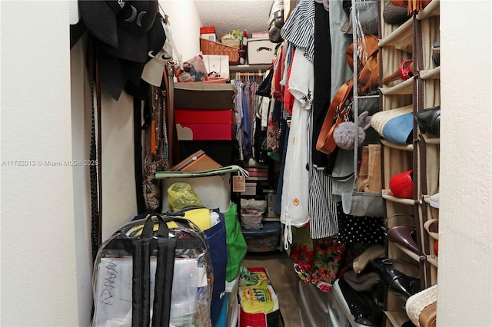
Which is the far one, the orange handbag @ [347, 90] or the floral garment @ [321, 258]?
The floral garment
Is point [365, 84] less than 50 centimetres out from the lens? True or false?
False
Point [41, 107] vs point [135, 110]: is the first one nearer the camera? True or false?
True
